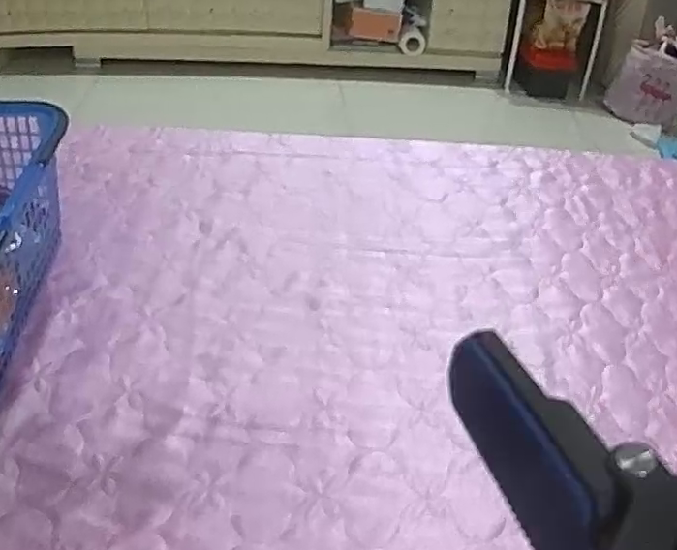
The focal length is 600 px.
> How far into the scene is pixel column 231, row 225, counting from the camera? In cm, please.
54.2 centimetres or so.
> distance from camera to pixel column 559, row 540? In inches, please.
It's about 3.2 inches away.
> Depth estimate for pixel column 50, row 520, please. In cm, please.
I'd estimate 31.5 centimetres.
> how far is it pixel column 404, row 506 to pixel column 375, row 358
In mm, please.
approx 124 millimetres
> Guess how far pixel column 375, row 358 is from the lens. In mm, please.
It's roughly 450 millimetres from the lens.
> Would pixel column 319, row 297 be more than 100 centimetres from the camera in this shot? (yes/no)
no
